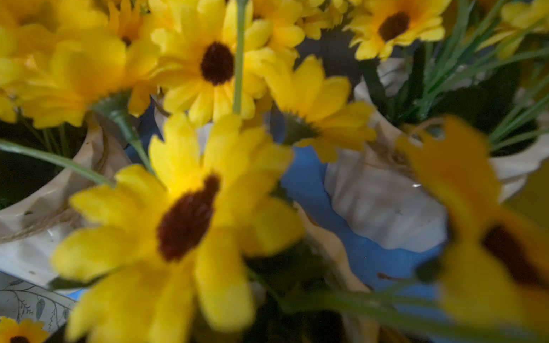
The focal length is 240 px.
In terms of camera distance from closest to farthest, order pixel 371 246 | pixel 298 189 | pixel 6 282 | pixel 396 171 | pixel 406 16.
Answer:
pixel 406 16
pixel 396 171
pixel 371 246
pixel 298 189
pixel 6 282

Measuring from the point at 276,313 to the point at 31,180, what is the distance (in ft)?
0.410

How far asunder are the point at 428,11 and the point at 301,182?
0.131m

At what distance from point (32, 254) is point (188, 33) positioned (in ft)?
0.404

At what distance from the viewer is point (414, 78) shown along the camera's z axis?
131 mm

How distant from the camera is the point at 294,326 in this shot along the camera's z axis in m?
0.073

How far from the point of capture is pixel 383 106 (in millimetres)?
139

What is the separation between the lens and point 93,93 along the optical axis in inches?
2.54

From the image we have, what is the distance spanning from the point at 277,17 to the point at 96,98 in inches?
2.83

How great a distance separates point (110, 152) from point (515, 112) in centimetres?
19.0

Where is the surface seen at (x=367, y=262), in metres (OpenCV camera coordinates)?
(0.059, 0.055, 0.170)

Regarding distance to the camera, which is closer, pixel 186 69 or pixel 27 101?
pixel 27 101

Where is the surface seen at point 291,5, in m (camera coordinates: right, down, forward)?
(0.006, -0.061, 0.094)

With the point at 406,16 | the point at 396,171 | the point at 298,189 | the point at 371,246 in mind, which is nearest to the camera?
the point at 406,16

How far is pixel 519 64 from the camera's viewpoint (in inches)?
4.29

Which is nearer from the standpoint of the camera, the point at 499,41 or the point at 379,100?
the point at 499,41

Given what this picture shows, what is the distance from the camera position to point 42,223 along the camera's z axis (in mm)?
98

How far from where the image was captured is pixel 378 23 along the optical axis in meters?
0.109

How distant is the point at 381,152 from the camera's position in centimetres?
13.1

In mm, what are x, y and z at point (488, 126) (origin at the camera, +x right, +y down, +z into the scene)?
(91, -19, 118)

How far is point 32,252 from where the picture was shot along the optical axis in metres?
0.101

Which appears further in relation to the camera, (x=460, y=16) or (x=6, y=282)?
(x=6, y=282)
